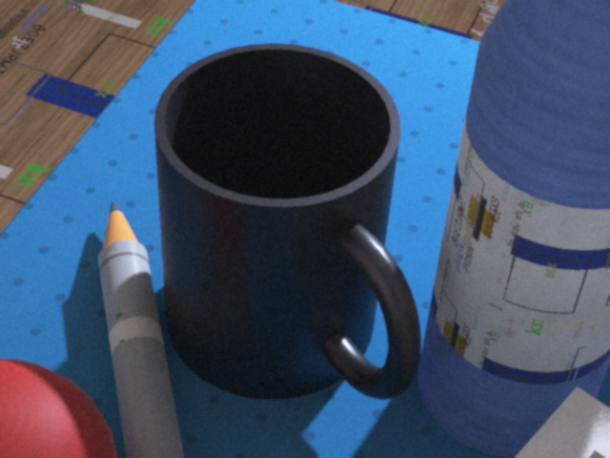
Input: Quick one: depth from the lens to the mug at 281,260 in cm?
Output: 35.1cm
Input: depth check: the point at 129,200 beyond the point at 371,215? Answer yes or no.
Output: yes
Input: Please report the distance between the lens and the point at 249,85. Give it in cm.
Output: 39.3cm
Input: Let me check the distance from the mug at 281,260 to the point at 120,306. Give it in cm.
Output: 7.9cm
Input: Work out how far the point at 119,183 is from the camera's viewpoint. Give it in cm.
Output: 46.9cm
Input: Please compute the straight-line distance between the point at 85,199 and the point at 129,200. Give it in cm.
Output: 1.7cm
